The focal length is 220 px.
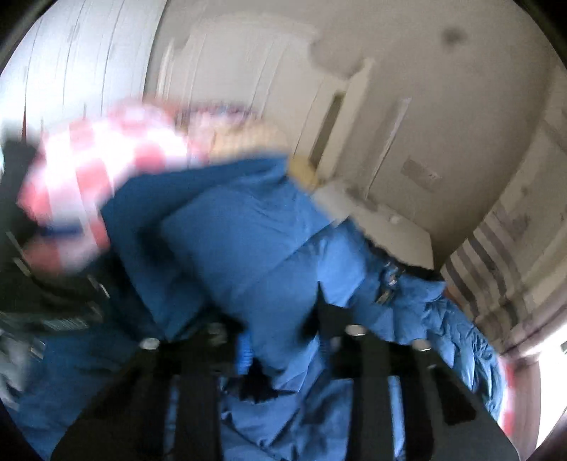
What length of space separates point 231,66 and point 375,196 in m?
1.013

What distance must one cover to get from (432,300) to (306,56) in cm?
100.0

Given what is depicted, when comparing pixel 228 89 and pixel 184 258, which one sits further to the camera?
pixel 228 89

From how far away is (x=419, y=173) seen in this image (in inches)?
29.52

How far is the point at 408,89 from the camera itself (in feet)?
2.019

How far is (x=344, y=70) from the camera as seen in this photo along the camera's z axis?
697mm

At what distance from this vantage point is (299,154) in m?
0.957

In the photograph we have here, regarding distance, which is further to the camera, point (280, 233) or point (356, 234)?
point (356, 234)

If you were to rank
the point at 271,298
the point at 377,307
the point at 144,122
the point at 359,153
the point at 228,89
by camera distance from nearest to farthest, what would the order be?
the point at 271,298, the point at 377,307, the point at 144,122, the point at 359,153, the point at 228,89

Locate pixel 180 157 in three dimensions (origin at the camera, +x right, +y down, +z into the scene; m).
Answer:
(-0.188, -0.136, 0.342)

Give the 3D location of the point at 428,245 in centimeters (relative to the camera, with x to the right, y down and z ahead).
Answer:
(56.0, 4.6, 72.1)

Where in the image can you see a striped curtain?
(495, 255)

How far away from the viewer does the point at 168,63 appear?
108.8cm

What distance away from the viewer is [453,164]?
0.650m

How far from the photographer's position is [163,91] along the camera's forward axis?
1.230 m

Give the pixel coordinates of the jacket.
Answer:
[255, 248]

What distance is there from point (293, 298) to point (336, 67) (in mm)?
976

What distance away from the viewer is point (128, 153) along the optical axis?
0.280 meters

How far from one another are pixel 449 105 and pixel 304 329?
0.945 metres
